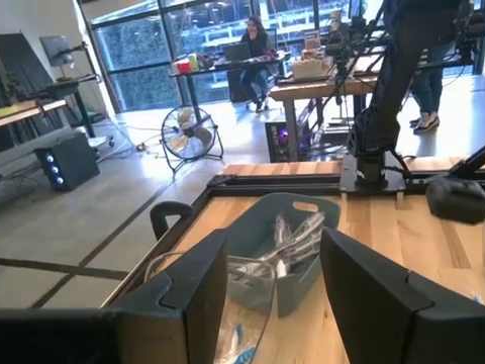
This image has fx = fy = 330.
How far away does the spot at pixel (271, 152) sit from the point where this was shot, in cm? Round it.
277cm

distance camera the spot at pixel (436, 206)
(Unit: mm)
243mm

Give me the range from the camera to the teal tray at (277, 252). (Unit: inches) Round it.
20in

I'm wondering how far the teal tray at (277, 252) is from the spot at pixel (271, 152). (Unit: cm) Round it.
230cm

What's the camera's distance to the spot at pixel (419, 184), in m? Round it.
0.65m

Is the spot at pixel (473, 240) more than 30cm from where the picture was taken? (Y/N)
Y

